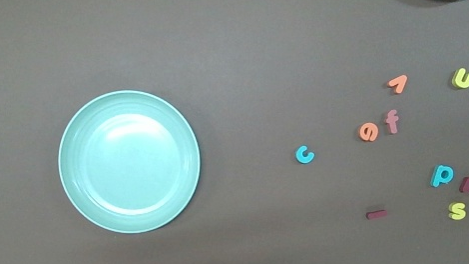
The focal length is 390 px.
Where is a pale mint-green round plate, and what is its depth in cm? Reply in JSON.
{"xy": [130, 151], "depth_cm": 55.3}
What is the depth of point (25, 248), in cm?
57.8
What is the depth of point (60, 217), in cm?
57.2
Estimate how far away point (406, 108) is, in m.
0.545
